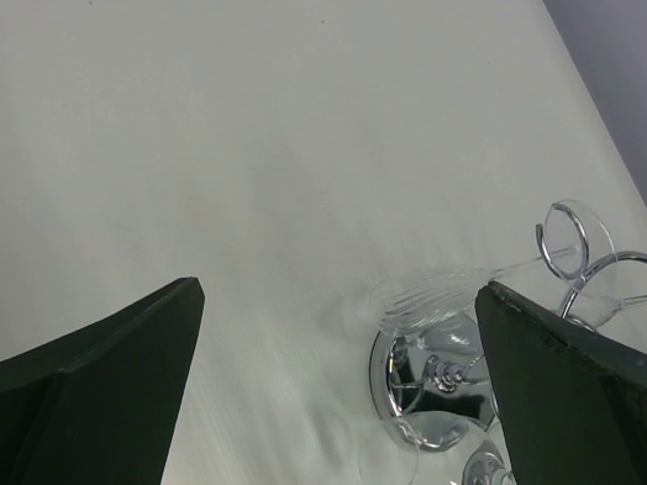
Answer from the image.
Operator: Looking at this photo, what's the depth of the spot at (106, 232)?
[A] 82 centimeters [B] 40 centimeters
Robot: B
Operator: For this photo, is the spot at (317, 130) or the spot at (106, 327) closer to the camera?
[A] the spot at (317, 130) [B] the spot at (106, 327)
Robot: B
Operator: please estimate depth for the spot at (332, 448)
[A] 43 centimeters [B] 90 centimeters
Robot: A
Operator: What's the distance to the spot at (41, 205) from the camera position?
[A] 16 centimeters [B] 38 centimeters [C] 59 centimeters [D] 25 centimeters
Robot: B
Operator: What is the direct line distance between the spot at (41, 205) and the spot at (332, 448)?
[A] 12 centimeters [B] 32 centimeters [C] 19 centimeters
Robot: B
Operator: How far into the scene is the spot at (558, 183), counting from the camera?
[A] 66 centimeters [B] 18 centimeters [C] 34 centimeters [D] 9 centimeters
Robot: A
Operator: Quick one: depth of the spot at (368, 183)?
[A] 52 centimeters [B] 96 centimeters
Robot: A
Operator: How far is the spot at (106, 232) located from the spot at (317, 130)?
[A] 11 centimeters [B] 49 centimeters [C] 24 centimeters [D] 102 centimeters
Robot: C
